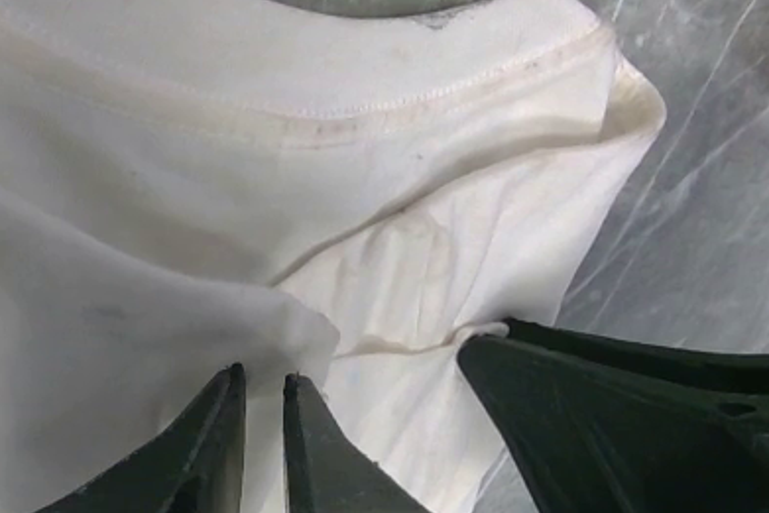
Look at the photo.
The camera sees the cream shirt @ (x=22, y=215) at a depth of 13.5 cm.
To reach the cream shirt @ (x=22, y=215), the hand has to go left.
